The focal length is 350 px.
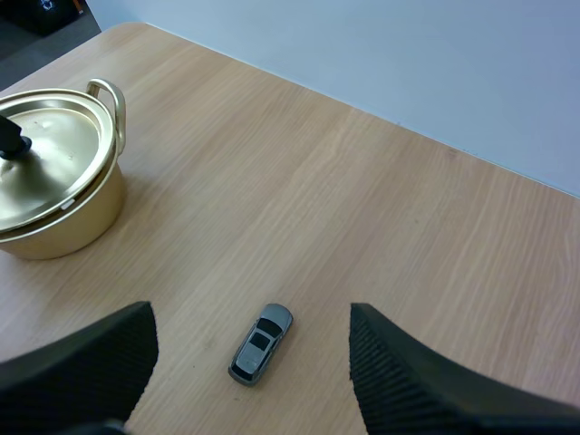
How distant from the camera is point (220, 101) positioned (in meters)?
0.461

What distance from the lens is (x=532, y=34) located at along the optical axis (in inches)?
11.45

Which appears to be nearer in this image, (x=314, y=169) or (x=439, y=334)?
(x=439, y=334)

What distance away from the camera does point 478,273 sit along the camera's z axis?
0.324 m

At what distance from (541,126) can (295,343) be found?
31.4 centimetres

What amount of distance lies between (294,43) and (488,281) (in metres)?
0.348

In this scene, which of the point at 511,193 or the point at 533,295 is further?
the point at 511,193

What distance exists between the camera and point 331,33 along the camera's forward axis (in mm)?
396

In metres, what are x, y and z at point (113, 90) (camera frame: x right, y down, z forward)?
(-0.172, -0.127, 0.337)

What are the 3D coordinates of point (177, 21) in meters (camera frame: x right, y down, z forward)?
(-0.174, -0.303, 0.527)

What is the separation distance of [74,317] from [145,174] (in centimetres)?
16.6

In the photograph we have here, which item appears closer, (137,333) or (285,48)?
(137,333)

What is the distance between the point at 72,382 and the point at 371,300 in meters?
0.268

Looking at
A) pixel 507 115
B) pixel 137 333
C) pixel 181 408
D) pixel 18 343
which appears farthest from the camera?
pixel 507 115

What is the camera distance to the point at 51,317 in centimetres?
30.7

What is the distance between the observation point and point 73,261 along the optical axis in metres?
0.337

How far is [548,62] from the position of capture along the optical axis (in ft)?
0.980

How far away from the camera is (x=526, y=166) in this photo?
0.379 meters

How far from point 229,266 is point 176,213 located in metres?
0.087

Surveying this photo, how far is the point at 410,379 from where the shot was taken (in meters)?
0.071

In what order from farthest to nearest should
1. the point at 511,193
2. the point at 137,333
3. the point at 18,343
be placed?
the point at 511,193
the point at 18,343
the point at 137,333

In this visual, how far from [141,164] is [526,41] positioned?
0.398 metres

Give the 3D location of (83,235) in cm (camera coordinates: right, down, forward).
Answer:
(-19.4, 1.3, 32.4)
